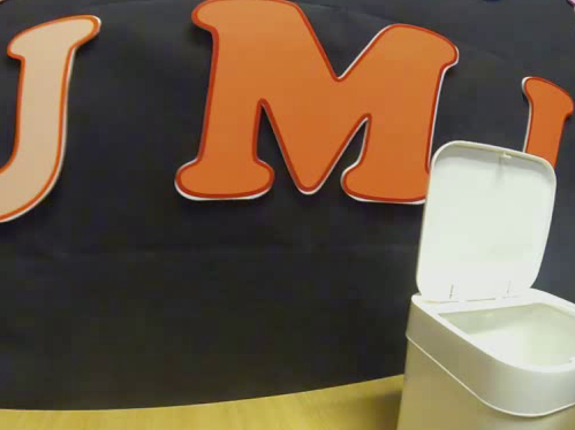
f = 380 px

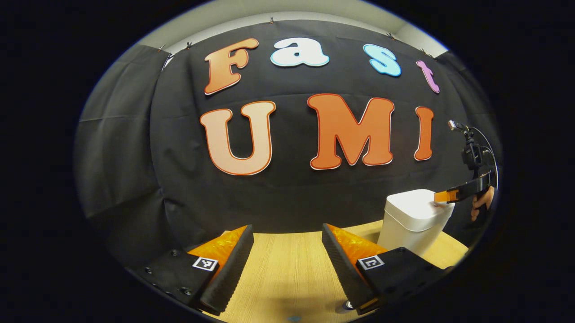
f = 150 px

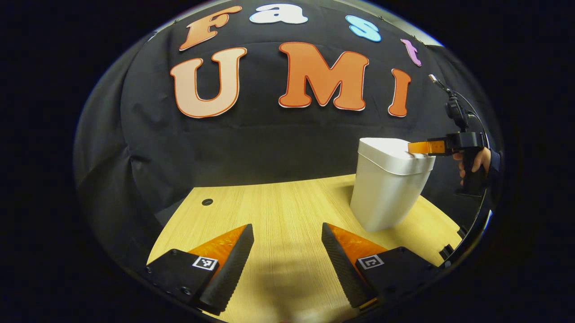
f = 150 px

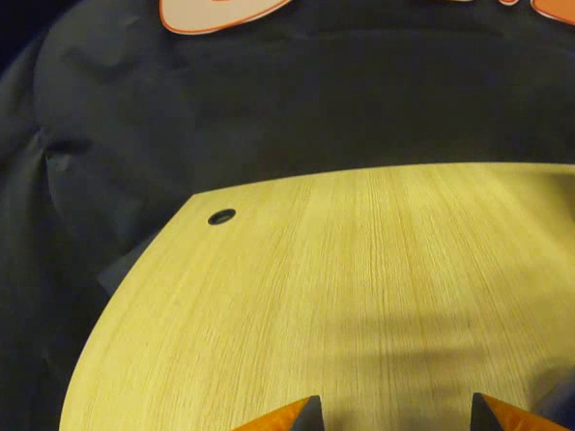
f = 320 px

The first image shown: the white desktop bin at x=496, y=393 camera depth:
20.3 cm
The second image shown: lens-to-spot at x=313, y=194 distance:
50.0 cm
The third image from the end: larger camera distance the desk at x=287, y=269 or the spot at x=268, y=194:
The spot at x=268, y=194
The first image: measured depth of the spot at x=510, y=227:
37.9 cm
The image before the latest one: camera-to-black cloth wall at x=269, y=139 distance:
51.7 cm
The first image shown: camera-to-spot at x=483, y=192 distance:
36.7 cm
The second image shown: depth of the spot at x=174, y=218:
43.2 cm
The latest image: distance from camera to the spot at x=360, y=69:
39.9 cm
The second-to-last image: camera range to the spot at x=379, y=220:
33.4 cm
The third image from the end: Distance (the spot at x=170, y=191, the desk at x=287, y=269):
55.1 cm
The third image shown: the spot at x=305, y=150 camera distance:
56.7 cm
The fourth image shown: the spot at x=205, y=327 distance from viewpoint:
28.2 cm
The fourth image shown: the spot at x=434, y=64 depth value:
36.7 cm
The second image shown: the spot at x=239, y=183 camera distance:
50.8 cm
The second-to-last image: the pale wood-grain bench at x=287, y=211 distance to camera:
49.7 cm
